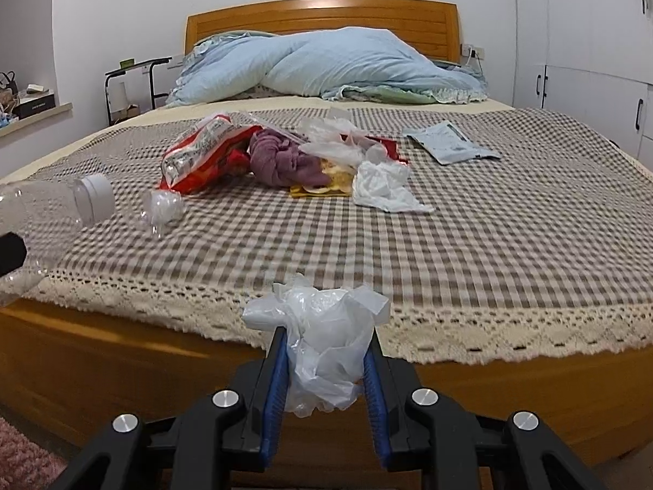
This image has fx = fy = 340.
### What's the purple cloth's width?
2.0 inches

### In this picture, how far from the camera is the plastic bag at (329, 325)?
4.3 inches

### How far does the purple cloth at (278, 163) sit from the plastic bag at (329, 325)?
10.9 inches

